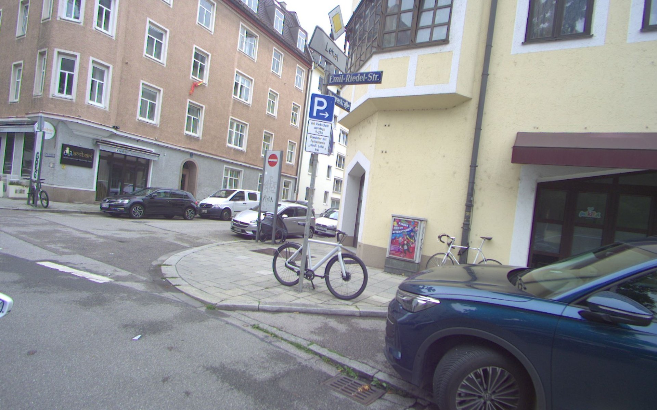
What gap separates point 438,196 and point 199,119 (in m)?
19.3

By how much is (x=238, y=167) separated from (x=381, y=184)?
19.2 meters

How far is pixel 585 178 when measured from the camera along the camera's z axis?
266 inches

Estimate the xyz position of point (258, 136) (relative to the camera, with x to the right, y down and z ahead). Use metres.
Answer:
(-5.77, -5.97, 27.06)

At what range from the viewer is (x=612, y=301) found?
2113 millimetres

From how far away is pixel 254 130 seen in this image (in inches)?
1048

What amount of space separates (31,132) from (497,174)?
20.4 meters

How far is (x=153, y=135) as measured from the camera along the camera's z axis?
19.6 m

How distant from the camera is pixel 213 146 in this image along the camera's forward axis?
23.4m

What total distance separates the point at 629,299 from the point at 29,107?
77.4 ft

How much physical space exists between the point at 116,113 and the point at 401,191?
1663 centimetres

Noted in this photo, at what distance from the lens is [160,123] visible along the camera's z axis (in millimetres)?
19882

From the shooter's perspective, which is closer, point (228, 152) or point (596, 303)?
point (596, 303)

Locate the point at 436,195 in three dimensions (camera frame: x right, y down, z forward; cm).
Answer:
(247, -42, 782)

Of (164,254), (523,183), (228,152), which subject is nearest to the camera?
(523,183)

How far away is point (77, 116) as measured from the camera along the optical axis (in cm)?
1587

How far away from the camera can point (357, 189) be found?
35.1ft

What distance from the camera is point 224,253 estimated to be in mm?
8729

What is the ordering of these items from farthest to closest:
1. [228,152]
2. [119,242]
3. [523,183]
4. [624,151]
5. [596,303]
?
[228,152], [119,242], [523,183], [624,151], [596,303]

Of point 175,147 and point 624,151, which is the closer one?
point 624,151

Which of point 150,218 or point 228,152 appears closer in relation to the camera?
point 150,218

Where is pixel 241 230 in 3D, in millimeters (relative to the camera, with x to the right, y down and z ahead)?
(-3221, 569, 12348)

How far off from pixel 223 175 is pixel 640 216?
73.4 feet
